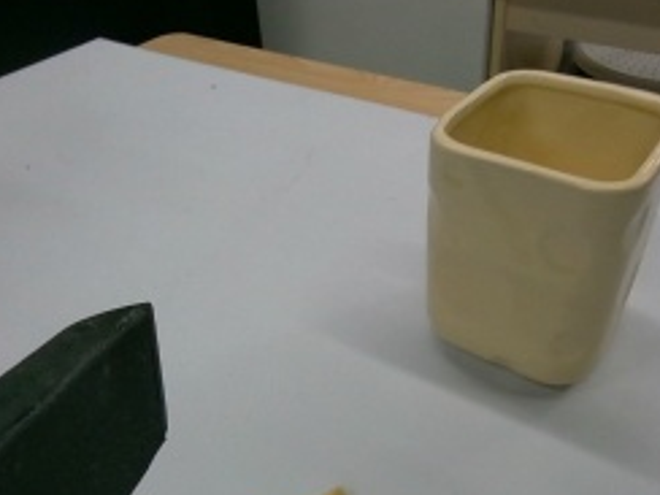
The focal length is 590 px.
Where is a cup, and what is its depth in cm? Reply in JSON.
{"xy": [555, 144], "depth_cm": 26.7}
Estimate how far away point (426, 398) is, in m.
0.260
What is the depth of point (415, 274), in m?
0.323
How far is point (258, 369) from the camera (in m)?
0.275
